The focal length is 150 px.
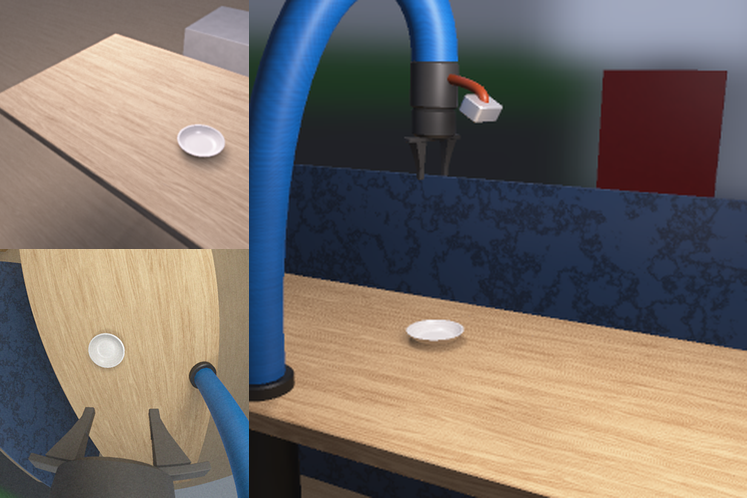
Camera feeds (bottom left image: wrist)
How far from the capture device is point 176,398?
18.64 inches

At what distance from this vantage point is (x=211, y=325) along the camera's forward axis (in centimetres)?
34.3

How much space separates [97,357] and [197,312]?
299 mm

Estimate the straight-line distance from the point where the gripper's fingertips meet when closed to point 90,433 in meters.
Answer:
0.550

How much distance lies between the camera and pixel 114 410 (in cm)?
51.6

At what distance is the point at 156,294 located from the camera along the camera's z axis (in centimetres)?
32.2

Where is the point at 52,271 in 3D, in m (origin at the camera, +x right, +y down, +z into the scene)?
(-0.195, -0.269, 0.300)

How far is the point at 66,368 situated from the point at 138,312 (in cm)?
27.3

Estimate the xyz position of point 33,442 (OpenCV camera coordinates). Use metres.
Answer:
(-0.469, 0.349, 0.612)

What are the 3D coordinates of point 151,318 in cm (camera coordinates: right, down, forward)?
(6.8, -13.9, 35.3)

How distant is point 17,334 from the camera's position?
2.029 ft

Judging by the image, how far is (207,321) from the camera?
34.0cm

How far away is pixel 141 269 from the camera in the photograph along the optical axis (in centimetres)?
29.3

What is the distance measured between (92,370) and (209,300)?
1.277ft

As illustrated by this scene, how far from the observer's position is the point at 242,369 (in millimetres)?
1232

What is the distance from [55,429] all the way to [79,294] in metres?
0.797

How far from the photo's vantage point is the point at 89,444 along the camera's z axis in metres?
1.212

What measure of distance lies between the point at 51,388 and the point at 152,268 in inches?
33.78

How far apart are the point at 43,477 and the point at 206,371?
895 millimetres
